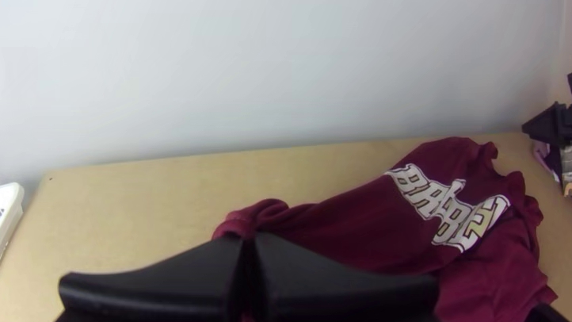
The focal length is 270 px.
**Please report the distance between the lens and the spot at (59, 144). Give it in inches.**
18.1

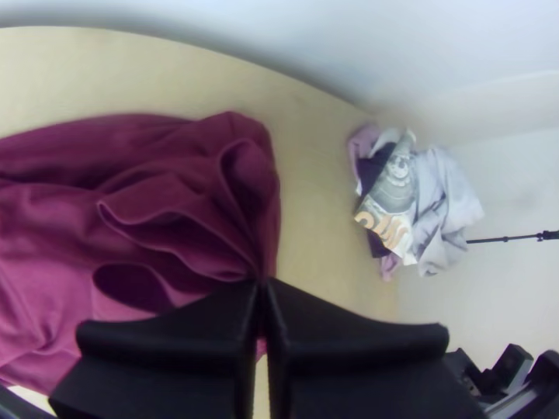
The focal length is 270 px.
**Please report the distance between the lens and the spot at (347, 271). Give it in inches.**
17.3

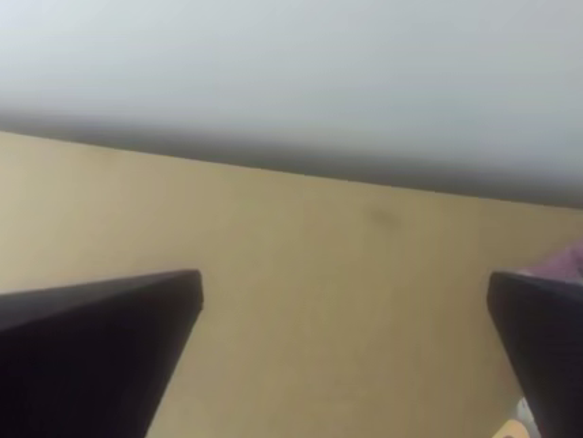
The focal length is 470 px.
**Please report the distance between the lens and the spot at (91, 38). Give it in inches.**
19.9

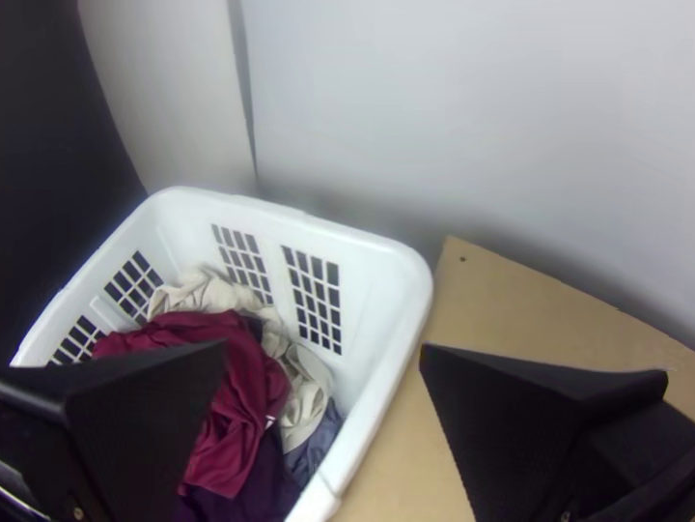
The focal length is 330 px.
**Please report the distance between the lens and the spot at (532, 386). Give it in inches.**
2.2

